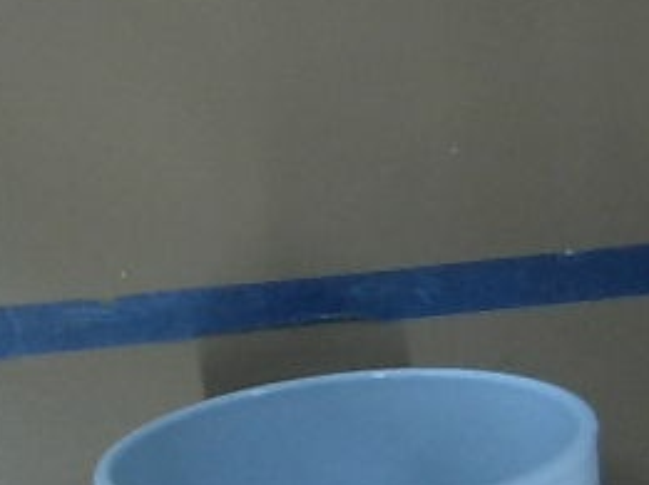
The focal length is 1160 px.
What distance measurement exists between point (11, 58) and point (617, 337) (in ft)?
0.423

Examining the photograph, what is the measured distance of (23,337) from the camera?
0.720ft

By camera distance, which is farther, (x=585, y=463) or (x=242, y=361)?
(x=242, y=361)

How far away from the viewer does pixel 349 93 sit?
223mm

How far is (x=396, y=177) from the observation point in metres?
0.224

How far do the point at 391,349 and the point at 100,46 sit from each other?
0.265ft

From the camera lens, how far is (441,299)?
22.6 centimetres

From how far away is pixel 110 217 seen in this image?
220 millimetres

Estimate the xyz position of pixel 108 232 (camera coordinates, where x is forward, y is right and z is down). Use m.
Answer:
(0.220, -0.042, -0.002)

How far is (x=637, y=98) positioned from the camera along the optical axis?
22.8 centimetres

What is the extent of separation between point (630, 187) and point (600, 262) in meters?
0.016

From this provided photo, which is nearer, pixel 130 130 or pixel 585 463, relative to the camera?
pixel 585 463

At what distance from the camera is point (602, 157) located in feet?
0.747

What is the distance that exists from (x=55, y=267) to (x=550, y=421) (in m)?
0.096

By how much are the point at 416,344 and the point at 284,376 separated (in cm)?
2.6

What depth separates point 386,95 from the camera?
0.224 meters

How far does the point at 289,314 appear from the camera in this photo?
22.4cm

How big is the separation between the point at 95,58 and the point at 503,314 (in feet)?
0.305

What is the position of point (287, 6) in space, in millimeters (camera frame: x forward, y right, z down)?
(221, -7, -45)

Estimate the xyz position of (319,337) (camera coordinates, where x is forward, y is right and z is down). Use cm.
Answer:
(22.4, -0.1, 1.8)
